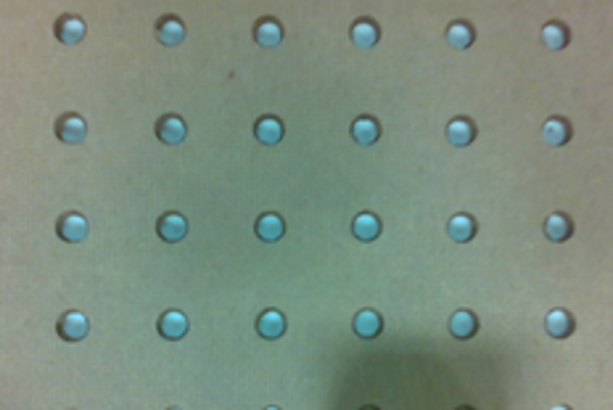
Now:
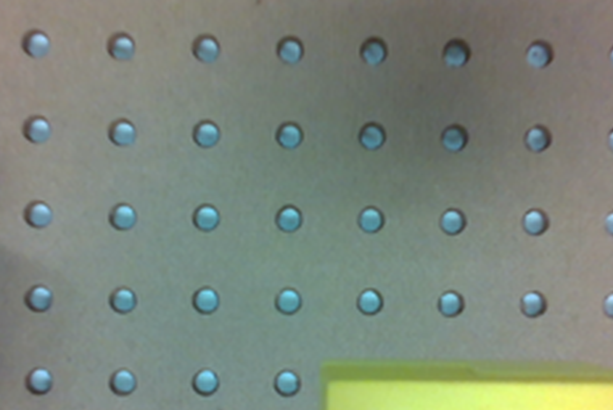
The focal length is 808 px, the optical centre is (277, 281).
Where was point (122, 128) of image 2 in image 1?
[73, 221]
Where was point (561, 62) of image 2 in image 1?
[582, 139]
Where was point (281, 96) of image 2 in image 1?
[259, 182]
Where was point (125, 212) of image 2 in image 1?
[76, 320]
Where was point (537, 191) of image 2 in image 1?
[561, 287]
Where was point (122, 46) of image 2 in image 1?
[73, 127]
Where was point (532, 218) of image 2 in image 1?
[555, 318]
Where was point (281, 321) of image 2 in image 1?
out of view
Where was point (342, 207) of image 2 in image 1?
[333, 310]
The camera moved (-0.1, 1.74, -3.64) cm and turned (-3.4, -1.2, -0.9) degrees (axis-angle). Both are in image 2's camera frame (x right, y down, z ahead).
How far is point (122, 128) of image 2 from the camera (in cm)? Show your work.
In image 1: (73, 221)
Lens distortion: small
Corrected for the turn = (73, 221) rotated by (3.4, 1.2, 0.9) degrees = (91, 170)
Parallax in y = 170 - 128 = 42 px
Pixels from centre = 170 - 281 = -111 px
Depth = (focal length * move down - pixels from centre * move ahead) / parallax = (808 * 1.74 - (-111) * (-3.64)) / 42 = (1405.92 - 404.04) / 42 = 1001.88 / 42 = 23.9 cm
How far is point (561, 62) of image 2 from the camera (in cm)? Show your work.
In image 1: (582, 139)
Lens distortion: small
Corrected for the turn = (582, 139) rotated by (3.4, 1.2, 0.9) degrees = (608, 93)
Parallax in x = 608 - 561 = 47 px
Pixels from centre = 608 - 277 = 331 px
Depth = (focal length * move right - pixels from centre * move ahead) / parallax = (808 * (-0.1) - 331 * (-3.64)) / 47 = (-80.8 - (-1204.84)) / 47 = 1124.04 / 47 = 23.9 cm
